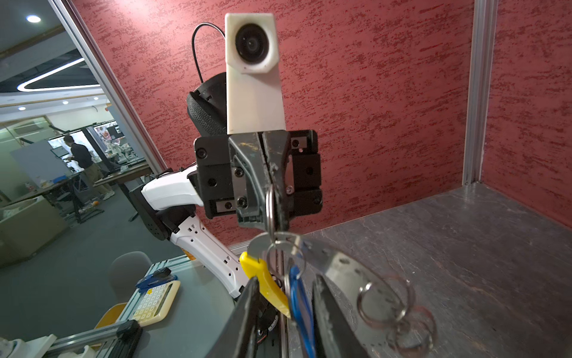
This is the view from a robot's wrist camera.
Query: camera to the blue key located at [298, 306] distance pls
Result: Approximately 7.5 cm
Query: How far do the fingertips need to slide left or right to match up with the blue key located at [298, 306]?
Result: 0.7 cm to the right
